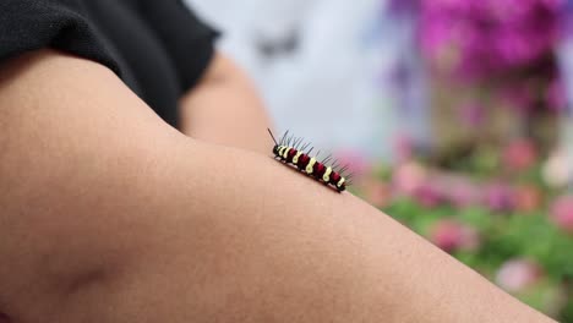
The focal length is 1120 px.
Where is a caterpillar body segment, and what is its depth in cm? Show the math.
Location: (307, 162)
Edge pixels: (268, 131), (345, 186)
Span in the image = √((345 - 268)² + (186 - 131)²) = 95 px
True span ≈ 3.9 cm
Depth = focal length × true span / span in the image = 1120 × 3.9 / 95 = 46.0 cm
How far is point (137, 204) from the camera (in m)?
0.427
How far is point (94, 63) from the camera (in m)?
0.443
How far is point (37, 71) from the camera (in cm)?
42.9
